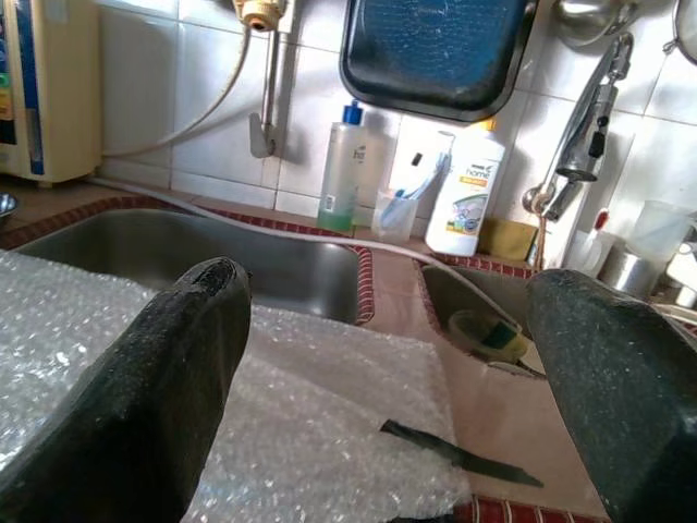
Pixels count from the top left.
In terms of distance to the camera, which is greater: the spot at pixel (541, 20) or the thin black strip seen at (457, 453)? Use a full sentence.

Of the spot at pixel (541, 20) and the thin black strip seen at (457, 453), the camera is farther from the spot at pixel (541, 20).

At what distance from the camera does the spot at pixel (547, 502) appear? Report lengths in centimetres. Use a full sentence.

Seen from the camera, the spot at pixel (547, 502) lies at a depth of 27.6 centimetres.

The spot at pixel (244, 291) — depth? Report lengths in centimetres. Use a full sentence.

From the viewpoint of this photo, the spot at pixel (244, 291) is 9.4 centimetres away.

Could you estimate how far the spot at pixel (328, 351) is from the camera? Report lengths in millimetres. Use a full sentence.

Seen from the camera, the spot at pixel (328, 351) lies at a depth of 348 millimetres.

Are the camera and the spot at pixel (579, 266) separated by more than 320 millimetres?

yes

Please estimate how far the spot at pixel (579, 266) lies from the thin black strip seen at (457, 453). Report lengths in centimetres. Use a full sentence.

The thin black strip seen at (457, 453) lies at a distance from the spot at pixel (579, 266) of about 56.0 centimetres.

